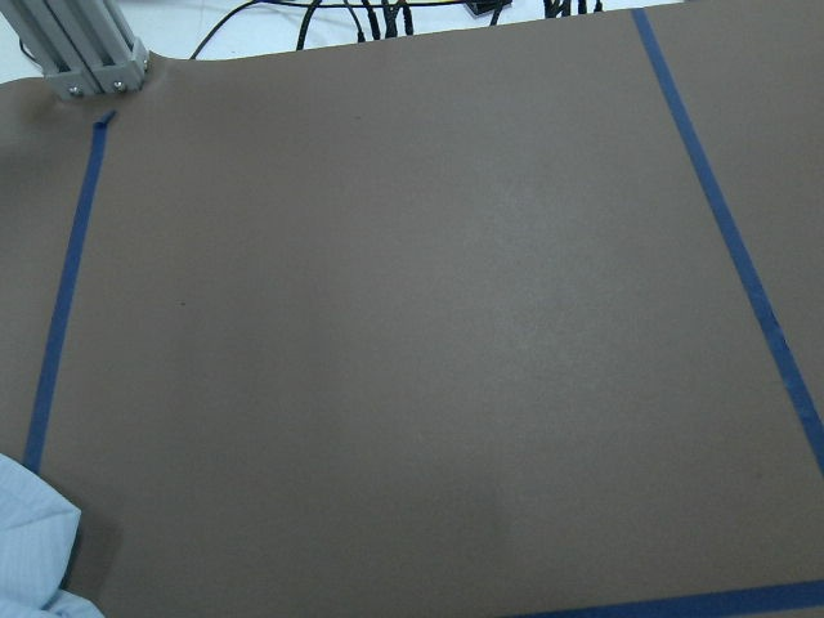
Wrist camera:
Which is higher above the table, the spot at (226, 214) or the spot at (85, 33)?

The spot at (85, 33).

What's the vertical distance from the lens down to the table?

Roughly 0.30 m.

